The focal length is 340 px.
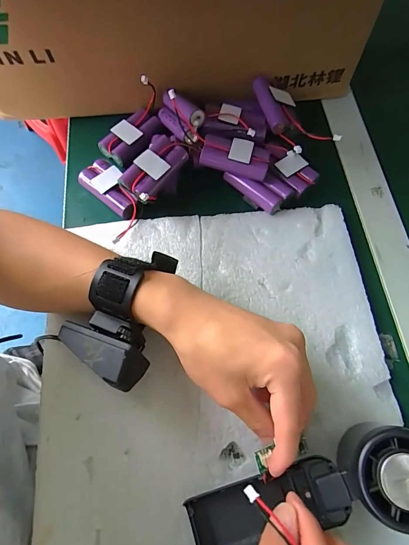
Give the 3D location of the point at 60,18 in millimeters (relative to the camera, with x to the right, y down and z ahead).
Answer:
(-121, -215, 286)

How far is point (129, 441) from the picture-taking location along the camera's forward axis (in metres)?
0.255

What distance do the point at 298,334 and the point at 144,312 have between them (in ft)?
0.338

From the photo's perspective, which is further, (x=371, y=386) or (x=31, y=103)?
(x=31, y=103)

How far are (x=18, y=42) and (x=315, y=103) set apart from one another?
1.045 ft

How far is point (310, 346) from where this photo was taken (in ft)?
0.943

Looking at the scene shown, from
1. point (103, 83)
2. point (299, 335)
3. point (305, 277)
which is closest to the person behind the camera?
point (299, 335)

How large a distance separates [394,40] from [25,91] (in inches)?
23.54

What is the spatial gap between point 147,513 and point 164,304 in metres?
0.150

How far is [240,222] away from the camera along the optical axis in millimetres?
333

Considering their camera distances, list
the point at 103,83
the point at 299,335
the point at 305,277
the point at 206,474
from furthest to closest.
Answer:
the point at 103,83
the point at 305,277
the point at 206,474
the point at 299,335

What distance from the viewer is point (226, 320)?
220 millimetres

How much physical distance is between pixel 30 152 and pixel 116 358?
4.402 ft

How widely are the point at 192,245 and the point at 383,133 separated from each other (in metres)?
0.610

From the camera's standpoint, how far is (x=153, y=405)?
10.44 inches

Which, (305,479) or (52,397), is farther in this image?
(52,397)

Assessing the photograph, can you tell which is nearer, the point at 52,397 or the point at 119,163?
the point at 52,397

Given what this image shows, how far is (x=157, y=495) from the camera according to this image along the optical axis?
9.63 inches

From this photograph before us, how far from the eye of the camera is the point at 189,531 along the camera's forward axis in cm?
23.6

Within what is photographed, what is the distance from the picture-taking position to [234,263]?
0.313 metres

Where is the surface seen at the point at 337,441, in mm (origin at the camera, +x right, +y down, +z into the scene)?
(100, 127, 255)

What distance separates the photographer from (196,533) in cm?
22.7

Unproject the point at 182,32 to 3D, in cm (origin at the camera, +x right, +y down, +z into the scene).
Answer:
(-2.0, -22.0, 31.2)
